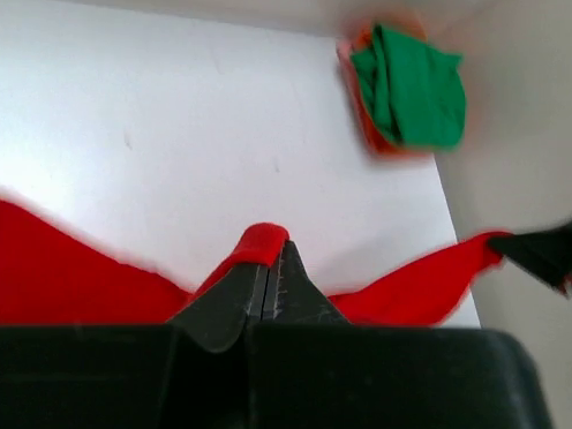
closer one? the spot at (507, 72) / the spot at (526, 254)
Use a full sentence. Of the spot at (507, 72) and the spot at (526, 254), nearest the camera position is the spot at (526, 254).
Judging by depth only, is the spot at (376, 80) nearer to the viewer than the spot at (466, 97)? Answer yes or no. yes
The spot at (537, 182) and the spot at (376, 80): distance? Use a full sentence. Taking depth into account, the spot at (537, 182) and the spot at (376, 80) are 0.334 metres apart.
The spot at (537, 182) — depth? Use a full sentence. From where the picture was taken, the spot at (537, 182) is about 0.763 metres away.
